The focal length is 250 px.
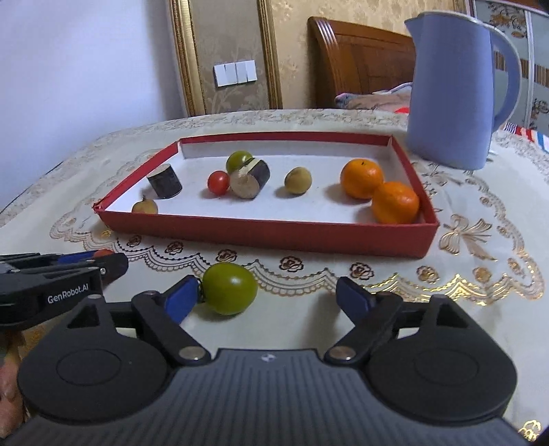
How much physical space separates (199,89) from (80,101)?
492mm

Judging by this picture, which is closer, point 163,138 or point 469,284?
point 469,284

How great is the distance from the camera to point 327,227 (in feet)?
0.573

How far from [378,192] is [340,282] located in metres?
0.115

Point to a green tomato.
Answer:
(238,161)

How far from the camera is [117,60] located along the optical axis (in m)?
0.728

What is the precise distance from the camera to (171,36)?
73.8cm

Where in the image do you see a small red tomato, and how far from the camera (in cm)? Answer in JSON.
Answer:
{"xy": [219, 182], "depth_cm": 27.6}

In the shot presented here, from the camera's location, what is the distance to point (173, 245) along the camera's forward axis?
0.734 ft

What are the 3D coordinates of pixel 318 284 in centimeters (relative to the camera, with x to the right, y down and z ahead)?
(3.6, 4.7, 17.3)

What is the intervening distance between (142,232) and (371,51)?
145.4 cm

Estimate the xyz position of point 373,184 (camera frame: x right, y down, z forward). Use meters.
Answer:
(0.102, -0.031, 0.229)

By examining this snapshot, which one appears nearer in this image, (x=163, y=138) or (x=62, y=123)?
(x=163, y=138)

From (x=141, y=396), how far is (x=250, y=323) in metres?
0.120

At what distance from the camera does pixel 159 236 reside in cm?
23.5

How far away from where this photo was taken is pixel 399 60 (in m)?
1.226

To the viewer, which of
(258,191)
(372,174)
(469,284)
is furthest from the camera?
(258,191)

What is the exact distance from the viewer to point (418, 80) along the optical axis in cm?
30.0

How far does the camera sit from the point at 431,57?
253mm
